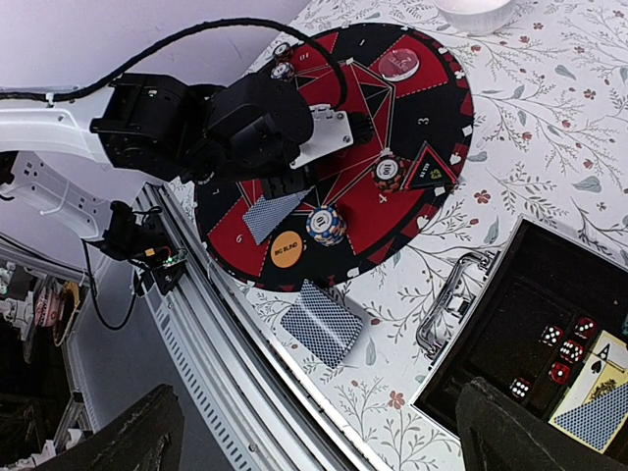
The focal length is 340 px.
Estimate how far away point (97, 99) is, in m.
0.224
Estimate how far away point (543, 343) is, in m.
0.236
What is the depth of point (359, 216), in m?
0.391
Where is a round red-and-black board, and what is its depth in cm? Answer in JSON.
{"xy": [426, 107], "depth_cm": 39.1}
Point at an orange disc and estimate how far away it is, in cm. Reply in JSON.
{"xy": [287, 249], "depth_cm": 42.6}
